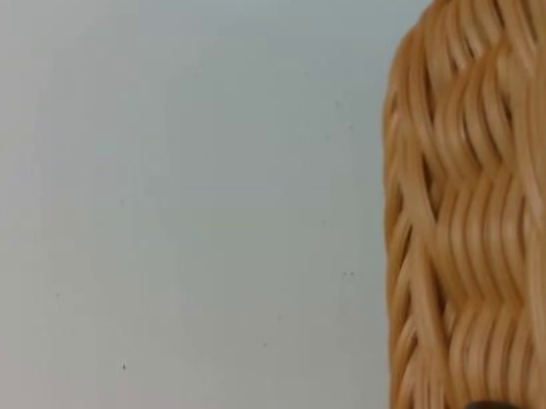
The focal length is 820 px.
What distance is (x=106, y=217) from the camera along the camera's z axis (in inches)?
10.14

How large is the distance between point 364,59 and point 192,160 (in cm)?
8.3

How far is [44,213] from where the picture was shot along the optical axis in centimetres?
25.0

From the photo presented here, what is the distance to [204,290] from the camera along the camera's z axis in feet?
0.863

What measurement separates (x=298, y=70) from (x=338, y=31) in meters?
0.026

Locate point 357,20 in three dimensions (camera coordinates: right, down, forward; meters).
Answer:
(0.032, -0.070, 0.318)

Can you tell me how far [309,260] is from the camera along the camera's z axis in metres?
0.281

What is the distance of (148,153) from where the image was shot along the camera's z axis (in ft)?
0.883

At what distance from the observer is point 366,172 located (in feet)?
0.985

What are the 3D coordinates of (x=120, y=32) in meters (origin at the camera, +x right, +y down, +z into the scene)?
(-0.051, -0.058, 0.278)

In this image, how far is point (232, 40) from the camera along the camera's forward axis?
0.965 feet

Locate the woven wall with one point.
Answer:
[501, 263]

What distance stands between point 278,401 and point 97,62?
125 millimetres

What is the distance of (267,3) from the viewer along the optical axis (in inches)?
11.98

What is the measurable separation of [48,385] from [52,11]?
121 mm

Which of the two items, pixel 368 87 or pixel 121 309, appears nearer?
pixel 121 309

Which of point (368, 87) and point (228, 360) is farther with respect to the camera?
point (368, 87)
